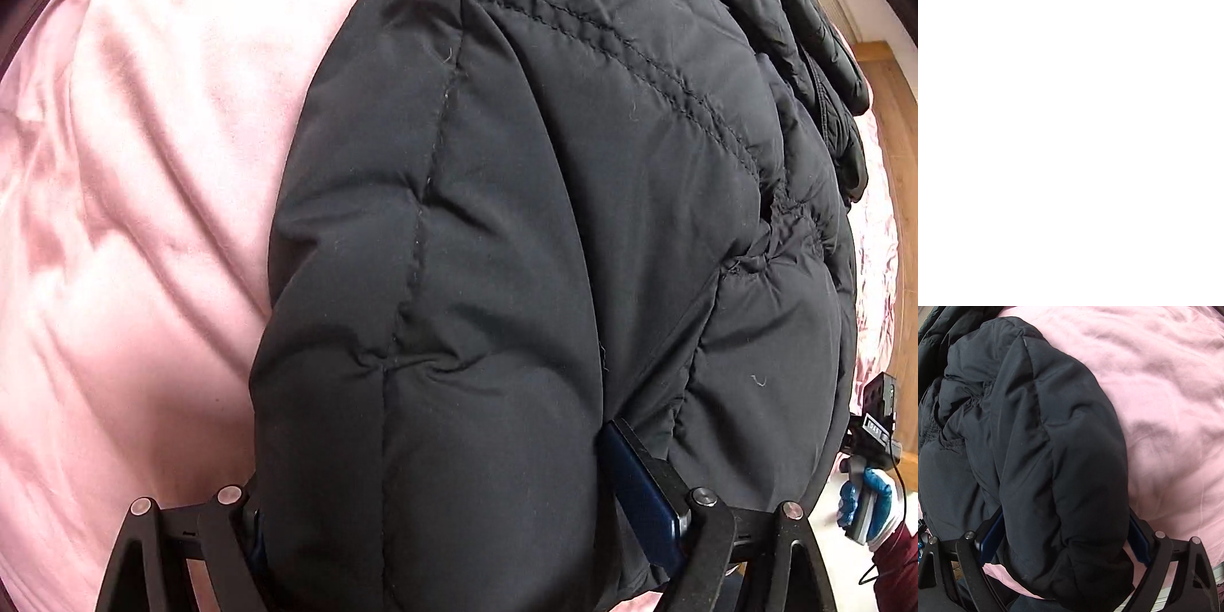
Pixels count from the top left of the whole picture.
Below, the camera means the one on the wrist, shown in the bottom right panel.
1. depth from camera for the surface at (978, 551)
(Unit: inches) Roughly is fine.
Depth: 2in.
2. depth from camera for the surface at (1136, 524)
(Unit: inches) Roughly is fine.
Depth: 3in.
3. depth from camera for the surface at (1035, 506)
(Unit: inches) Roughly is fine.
Depth: 3in.
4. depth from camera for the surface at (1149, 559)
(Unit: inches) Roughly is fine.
Depth: 2in.
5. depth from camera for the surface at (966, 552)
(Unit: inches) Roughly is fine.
Depth: 2in.
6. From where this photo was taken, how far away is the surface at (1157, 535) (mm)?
The surface at (1157, 535) sits about 63mm away.
